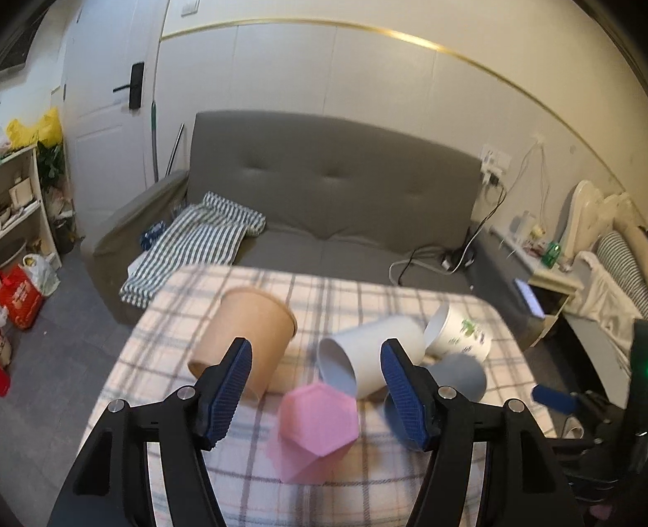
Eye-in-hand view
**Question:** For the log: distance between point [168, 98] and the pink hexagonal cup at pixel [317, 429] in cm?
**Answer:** 128.5 cm

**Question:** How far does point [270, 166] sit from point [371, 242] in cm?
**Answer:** 47.4 cm

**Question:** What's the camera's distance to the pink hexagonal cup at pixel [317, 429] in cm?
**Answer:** 12.6 cm

